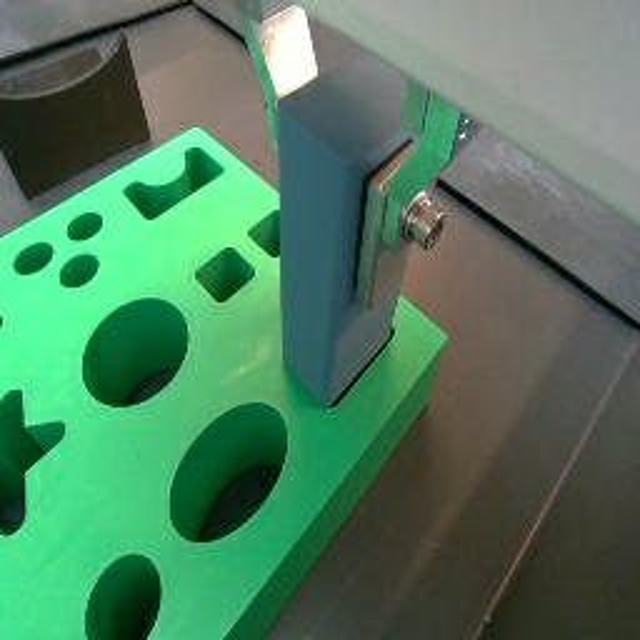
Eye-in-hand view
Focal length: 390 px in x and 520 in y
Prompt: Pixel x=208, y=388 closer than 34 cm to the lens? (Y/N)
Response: Y

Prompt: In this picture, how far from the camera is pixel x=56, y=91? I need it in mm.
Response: 322 mm from the camera.

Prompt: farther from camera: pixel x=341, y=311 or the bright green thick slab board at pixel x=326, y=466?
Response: The bright green thick slab board at pixel x=326, y=466 is farther.

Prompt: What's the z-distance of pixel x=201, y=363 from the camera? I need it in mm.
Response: 194 mm.

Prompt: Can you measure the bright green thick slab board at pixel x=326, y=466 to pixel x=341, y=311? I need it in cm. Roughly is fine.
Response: Looks like 6 cm.

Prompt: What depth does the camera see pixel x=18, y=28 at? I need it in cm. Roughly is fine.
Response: I'd say 47 cm.

